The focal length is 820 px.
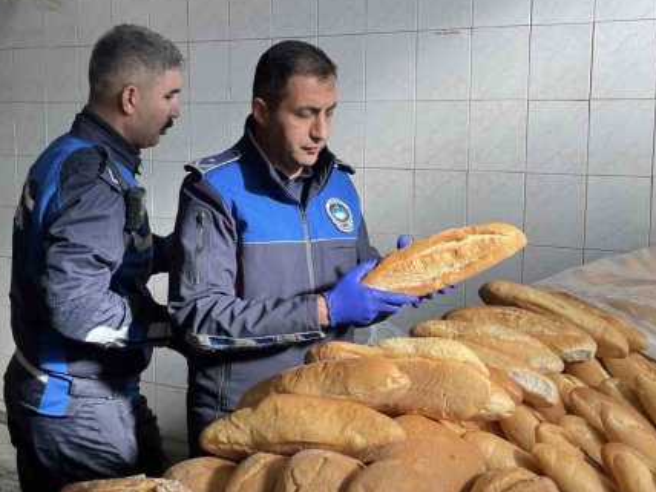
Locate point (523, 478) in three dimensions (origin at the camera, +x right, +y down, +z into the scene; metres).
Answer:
(0.25, 0.30, 1.05)

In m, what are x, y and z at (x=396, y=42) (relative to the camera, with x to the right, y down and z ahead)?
(0.25, -0.76, 3.03)

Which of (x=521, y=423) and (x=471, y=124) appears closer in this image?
(x=521, y=423)

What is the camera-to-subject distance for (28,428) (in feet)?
6.75

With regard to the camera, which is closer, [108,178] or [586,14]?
[108,178]

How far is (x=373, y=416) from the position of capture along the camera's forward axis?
3.58 feet

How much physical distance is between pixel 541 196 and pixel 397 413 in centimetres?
181

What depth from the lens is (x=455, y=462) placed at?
1.10 metres

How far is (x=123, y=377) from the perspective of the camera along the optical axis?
2.08 m

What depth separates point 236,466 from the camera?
113 cm

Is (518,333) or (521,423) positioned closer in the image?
(521,423)

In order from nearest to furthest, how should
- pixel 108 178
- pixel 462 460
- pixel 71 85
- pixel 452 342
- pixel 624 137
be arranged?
pixel 462 460 → pixel 452 342 → pixel 108 178 → pixel 624 137 → pixel 71 85

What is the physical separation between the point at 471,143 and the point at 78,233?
1.58 meters

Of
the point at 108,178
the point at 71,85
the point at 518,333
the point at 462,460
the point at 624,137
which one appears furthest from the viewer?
the point at 71,85

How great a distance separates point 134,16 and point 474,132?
5.39ft

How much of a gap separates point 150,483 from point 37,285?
3.65ft

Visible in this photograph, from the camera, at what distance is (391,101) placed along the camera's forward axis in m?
3.09

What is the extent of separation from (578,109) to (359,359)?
6.04 feet

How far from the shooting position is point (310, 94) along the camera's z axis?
1786mm

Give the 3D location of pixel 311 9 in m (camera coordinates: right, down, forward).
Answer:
(-0.06, -0.92, 3.18)

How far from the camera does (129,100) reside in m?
2.06

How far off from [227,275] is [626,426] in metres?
0.87

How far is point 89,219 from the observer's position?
1871 mm
